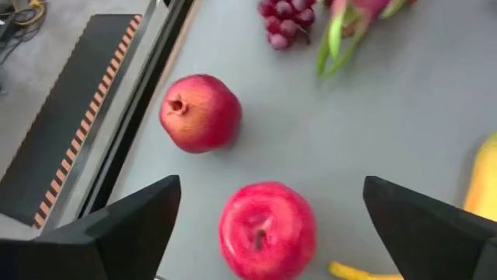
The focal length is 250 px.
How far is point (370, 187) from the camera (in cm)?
10.3
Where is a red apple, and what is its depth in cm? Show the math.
Pixel: (266, 229)
Endpoints: (218, 230), (315, 230)
Apparent size = 315 - 218 = 97 px
True size ≈ 6.8 cm
Distance from the camera = focal length * true size / apparent size = 250 * 6.8 / 97 = 17.5 cm
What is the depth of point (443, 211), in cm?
7.2
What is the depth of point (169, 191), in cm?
9.5
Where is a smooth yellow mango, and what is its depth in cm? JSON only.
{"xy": [480, 203], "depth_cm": 18.7}
